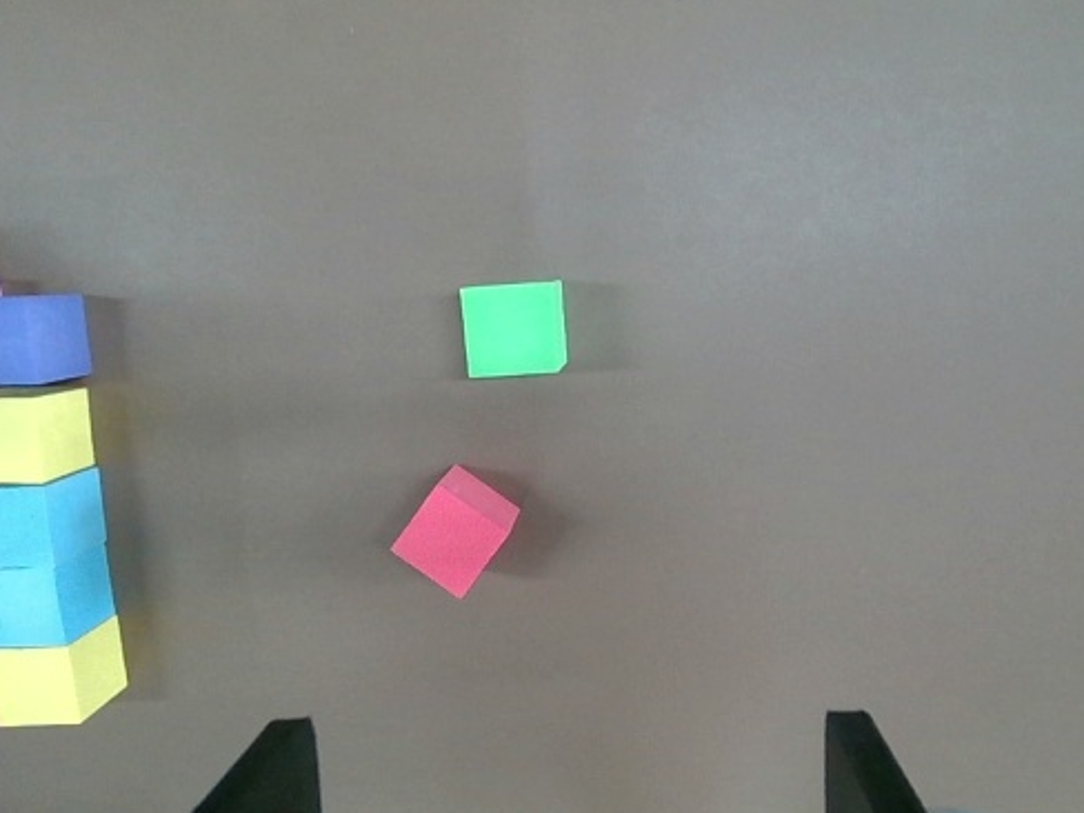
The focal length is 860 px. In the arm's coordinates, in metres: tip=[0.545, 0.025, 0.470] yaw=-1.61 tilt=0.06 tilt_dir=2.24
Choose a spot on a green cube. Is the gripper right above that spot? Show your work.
Green cube: pixel (514, 323)
Going straight down, the gripper lands at: (638, 397)
Offset right in the picture: about -0.080 m
Offset up in the picture: about 0.058 m
Picture right, in the arm's axes = (cos(yaw), sin(yaw)) = (cos(-1.61), sin(-1.61)) = (-0.039, -0.999)
Picture up, in the arm's axes = (-sin(yaw), cos(yaw)) = (0.999, -0.039)
Move = offset right * picture right + offset up * picture up = -0.080 * (-0.039, -0.999) + 0.058 * (0.999, -0.039) = (0.061, 0.078) m
Target = tip + move = (0.545, 0.025) + (0.061, 0.078) = (0.606, 0.103) m
Length of the move = sqrt(0.061^2 + 0.078^2) = 0.099 m
Lined up (within 0.02 m)? 0.099 >= 0.02, so no
